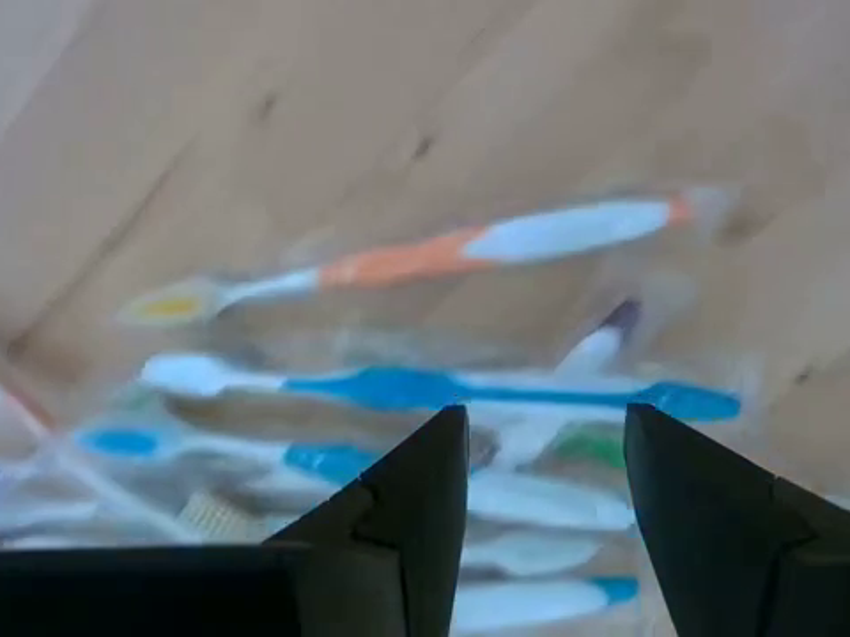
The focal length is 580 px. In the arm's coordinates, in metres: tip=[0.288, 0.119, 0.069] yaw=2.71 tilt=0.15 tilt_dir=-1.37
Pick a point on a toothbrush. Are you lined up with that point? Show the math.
Toothbrush: at (539, 237)
Going straight down, the gripper lands at: (543, 330)
Gap right in the image ~ -0.001 m
Gap up in the image ~ 0.029 m
Image right, in the arm's axes = (cos(yaw), sin(yaw)) = (cos(2.71), sin(2.71)) = (-0.908, 0.418)
Image up, in the arm's axes = (-sin(yaw), cos(yaw)) = (-0.418, -0.908)
Move = gap right * image right + gap up * image up = -0.001 * (-0.908, 0.418) + 0.029 * (-0.418, -0.908) = (-0.011, -0.027) m
Target = tip + move = (0.288, 0.119) + (-0.011, -0.027) = (0.277, 0.092) m
Length of the move = sqrt((-0.011)**2 + (-0.027)**2) = 0.029 m
Lined up (within 0.02 m)? 0.029 >= 0.02, so no
